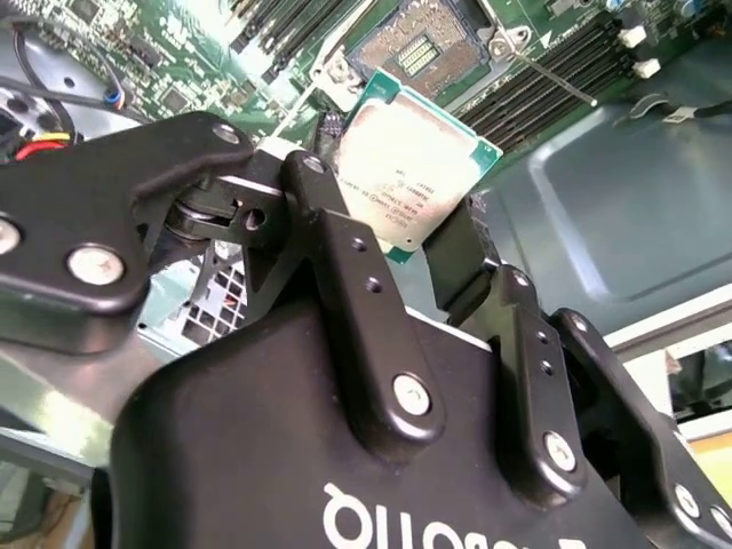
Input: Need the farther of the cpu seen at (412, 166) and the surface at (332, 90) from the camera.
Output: The surface at (332, 90) is the more distant one.
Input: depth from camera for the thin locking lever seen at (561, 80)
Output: Looks like 24.6 centimeters.
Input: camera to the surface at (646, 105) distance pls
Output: Close to 23.5 centimeters.
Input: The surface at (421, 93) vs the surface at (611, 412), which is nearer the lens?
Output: It's the surface at (611, 412).
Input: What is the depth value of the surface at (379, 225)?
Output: That's 15.7 centimeters.
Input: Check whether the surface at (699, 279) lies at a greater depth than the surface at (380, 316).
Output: yes
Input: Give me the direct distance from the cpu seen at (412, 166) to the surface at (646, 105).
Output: The distance is about 17.1 centimeters.
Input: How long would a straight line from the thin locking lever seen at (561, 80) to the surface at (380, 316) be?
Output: It comes to 22.8 centimeters.
